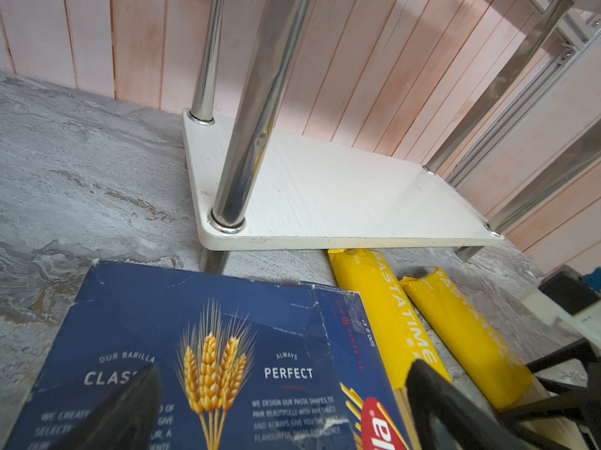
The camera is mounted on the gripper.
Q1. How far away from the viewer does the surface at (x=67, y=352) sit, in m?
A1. 0.098 m

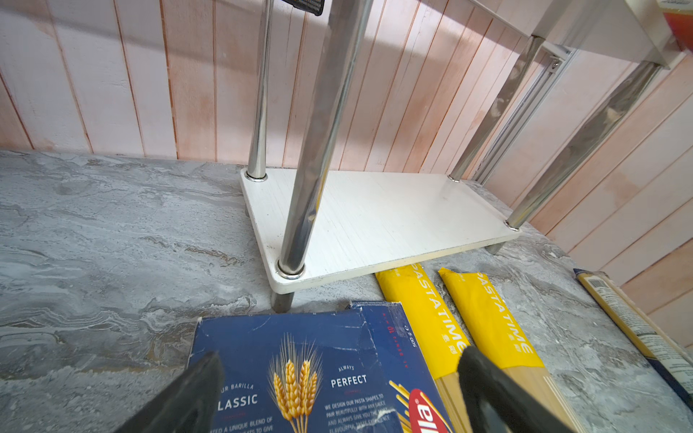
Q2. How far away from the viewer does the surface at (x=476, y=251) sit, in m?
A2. 0.482 m

